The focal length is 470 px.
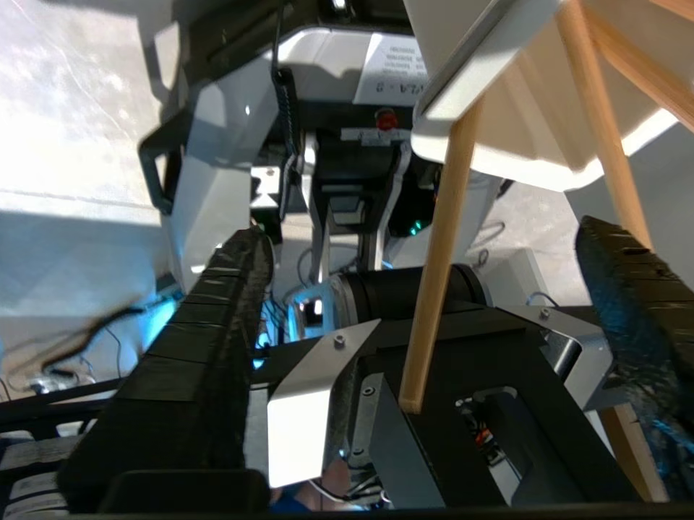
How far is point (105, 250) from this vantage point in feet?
3.832

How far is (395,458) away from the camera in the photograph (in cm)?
39.7

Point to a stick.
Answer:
[436,274]

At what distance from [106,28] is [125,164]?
0.943 feet

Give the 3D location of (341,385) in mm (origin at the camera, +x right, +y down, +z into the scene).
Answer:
(-5, 107, 400)

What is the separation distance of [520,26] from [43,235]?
120.5 cm

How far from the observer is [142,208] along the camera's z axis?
105.4 cm

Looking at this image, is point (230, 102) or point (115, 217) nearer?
point (230, 102)

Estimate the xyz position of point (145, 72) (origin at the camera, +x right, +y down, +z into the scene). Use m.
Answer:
(-0.320, -0.299, 0.773)

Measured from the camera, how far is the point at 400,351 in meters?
0.415

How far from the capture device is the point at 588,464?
1.120 feet

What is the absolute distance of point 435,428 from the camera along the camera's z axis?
0.359 meters

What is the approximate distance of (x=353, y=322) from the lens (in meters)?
0.488

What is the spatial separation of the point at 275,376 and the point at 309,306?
37.2 centimetres

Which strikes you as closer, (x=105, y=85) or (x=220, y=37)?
(x=220, y=37)

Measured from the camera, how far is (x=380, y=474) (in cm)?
43.9

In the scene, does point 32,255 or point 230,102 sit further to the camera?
point 32,255

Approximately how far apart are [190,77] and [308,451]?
414 millimetres
